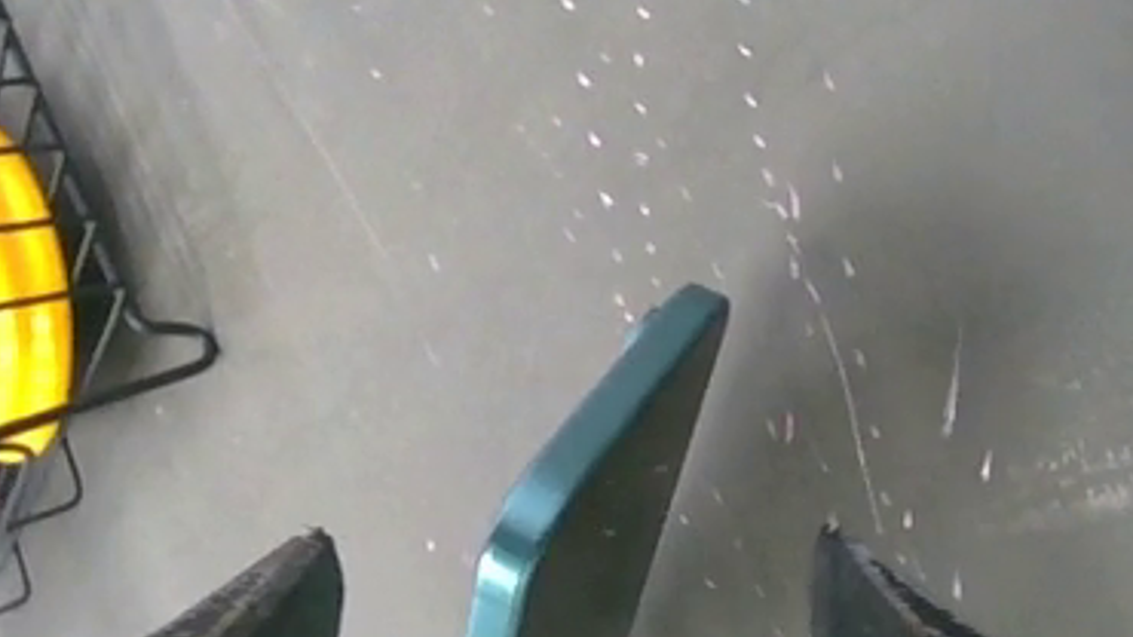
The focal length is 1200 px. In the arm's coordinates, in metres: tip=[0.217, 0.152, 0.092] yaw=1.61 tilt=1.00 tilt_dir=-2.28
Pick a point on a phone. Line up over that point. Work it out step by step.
Phone: pixel (568, 555)
Going straight down, the gripper lands at: (928, 444)
Gap right in the picture: about -0.020 m
Gap up in the picture: about -0.009 m
Picture right, in the arm's axes = (cos(yaw), sin(yaw)) = (cos(1.61), sin(1.61)) = (-0.039, 0.999)
Picture up, in the arm's axes = (-sin(yaw), cos(yaw)) = (-0.999, -0.039)
Move = gap right * picture right + gap up * picture up = -0.020 * (-0.039, 0.999) + (-0.009) * (-0.999, -0.039) = (0.010, -0.020) m
New position = tip + move = (0.217, 0.152) + (0.010, -0.020) = (0.227, 0.132) m
Distance to move = sqrt(0.010^2 + (-0.020)^2) = 0.022 m
Already lined up (within 0.02 m)? 0.022 >= 0.02, so no
